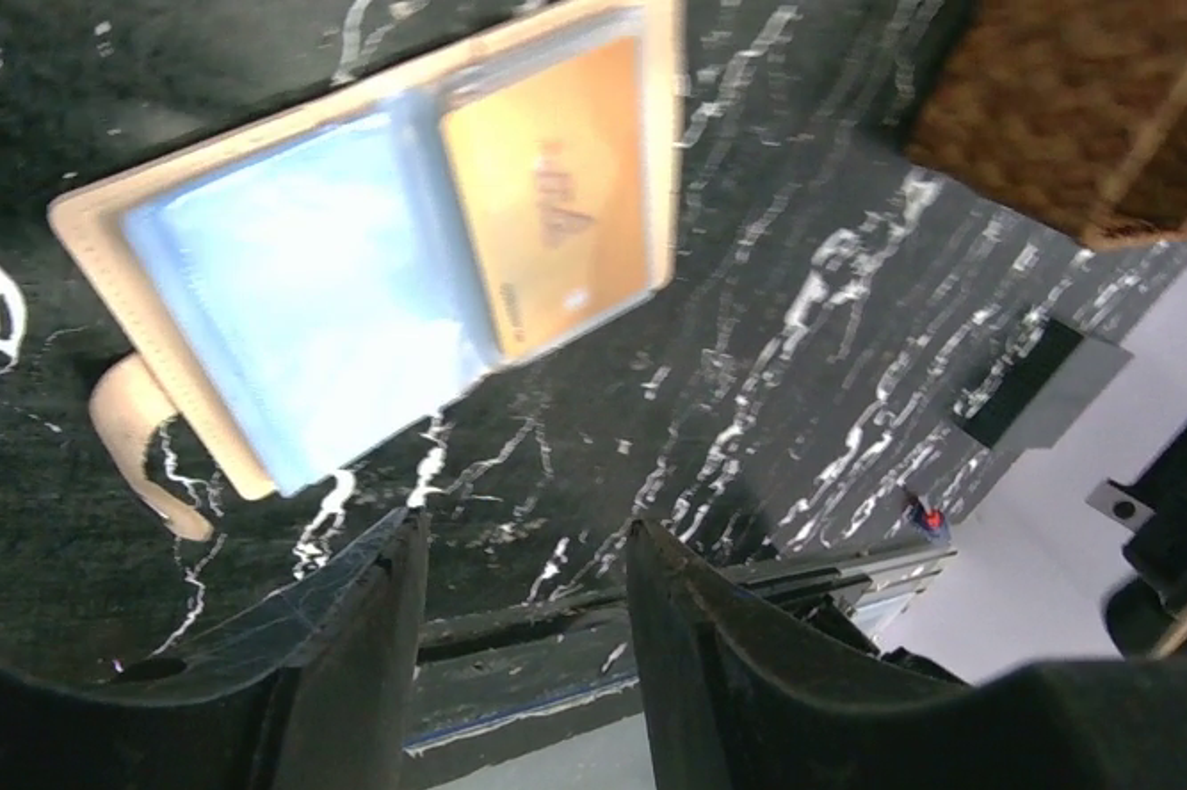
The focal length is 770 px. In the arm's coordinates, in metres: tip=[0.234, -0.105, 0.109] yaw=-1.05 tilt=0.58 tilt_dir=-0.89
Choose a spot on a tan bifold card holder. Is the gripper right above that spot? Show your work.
Tan bifold card holder: pixel (372, 248)
Going straight down, the gripper lands at: (346, 305)
Gap right in the picture ≈ 0.010 m
Gap up in the picture ≈ 0.013 m
Picture right, in the arm's axes = (cos(yaw), sin(yaw)) = (cos(-1.05), sin(-1.05)) = (0.498, -0.867)
Picture up, in the arm's axes = (-sin(yaw), cos(yaw)) = (0.867, 0.498)
Move = gap right * picture right + gap up * picture up = 0.010 * (0.498, -0.867) + 0.013 * (0.867, 0.498) = (0.016, -0.002) m
New position = tip + move = (0.234, -0.105) + (0.016, -0.002) = (0.250, -0.107) m
Length of the move = sqrt(0.016^2 + (-0.002)^2) = 0.016 m
Lined up (within 0.02 m)? 0.016 < 0.02, so yes
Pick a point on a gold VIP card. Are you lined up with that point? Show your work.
Gold VIP card: pixel (545, 137)
Going straight down, the gripper lands at: (346, 305)
Gap right in the picture ≈ 0.058 m
Gap up in the picture ≈ 0.033 m
Picture right, in the arm's axes = (cos(yaw), sin(yaw)) = (cos(-1.05), sin(-1.05)) = (0.498, -0.867)
Picture up, in the arm's axes = (-sin(yaw), cos(yaw)) = (0.867, 0.498)
Move = gap right * picture right + gap up * picture up = 0.058 * (0.498, -0.867) + 0.033 * (0.867, 0.498) = (0.057, -0.034) m
New position = tip + move = (0.234, -0.105) + (0.057, -0.034) = (0.291, -0.139) m
Length of the move = sqrt(0.057^2 + (-0.034)^2) = 0.066 m
Lined up (within 0.02 m)? 0.066 >= 0.02, so no
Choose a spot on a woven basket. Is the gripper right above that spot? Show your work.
Woven basket: pixel (1111, 114)
Going straight down, the gripper lands at: (346, 305)
Gap right in the picture ≈ 0.243 m
Gap up in the picture ≈ 0.016 m
Picture right, in the arm's axes = (cos(yaw), sin(yaw)) = (cos(-1.05), sin(-1.05)) = (0.498, -0.867)
Picture up, in the arm's axes = (-sin(yaw), cos(yaw)) = (0.867, 0.498)
Move = gap right * picture right + gap up * picture up = 0.243 * (0.498, -0.867) + 0.016 * (0.867, 0.498) = (0.135, -0.203) m
New position = tip + move = (0.234, -0.105) + (0.135, -0.203) = (0.369, -0.308) m
Length of the move = sqrt(0.135^2 + (-0.203)^2) = 0.244 m
Lined up (within 0.02 m)? 0.244 >= 0.02, so no
